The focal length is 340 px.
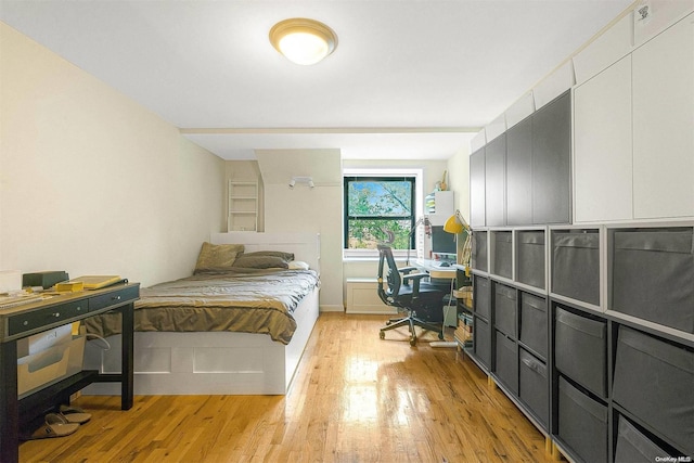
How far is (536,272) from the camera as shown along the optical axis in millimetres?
2012

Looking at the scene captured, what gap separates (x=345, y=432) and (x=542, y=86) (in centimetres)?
232

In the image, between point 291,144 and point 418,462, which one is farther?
point 291,144

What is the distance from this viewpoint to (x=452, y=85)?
279 cm

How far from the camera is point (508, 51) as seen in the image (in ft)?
7.50

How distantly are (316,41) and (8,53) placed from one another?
1847 millimetres

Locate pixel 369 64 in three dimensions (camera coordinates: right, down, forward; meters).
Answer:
(0.16, -1.20, 2.46)

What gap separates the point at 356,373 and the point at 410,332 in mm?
1226

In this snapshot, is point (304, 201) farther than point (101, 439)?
Yes

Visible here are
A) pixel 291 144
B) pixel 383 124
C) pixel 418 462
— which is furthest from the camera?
pixel 291 144

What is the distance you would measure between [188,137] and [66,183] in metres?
1.88

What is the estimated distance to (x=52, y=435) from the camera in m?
1.95

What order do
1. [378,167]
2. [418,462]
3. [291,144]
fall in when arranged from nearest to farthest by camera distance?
[418,462] → [291,144] → [378,167]

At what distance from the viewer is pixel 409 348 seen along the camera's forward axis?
11.5 ft

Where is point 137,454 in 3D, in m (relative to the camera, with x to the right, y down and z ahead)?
(-1.10, 1.17, 1.80)

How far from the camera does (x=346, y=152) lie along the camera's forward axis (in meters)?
4.91

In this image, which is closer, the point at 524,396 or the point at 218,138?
the point at 524,396

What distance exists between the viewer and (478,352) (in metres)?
2.87

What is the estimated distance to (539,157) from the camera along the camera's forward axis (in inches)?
78.9

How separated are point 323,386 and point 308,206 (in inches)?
119

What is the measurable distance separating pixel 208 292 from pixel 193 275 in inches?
62.8

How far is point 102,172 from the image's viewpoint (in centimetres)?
282

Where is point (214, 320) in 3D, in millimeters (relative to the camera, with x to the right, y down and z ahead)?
(-939, 628, 2420)
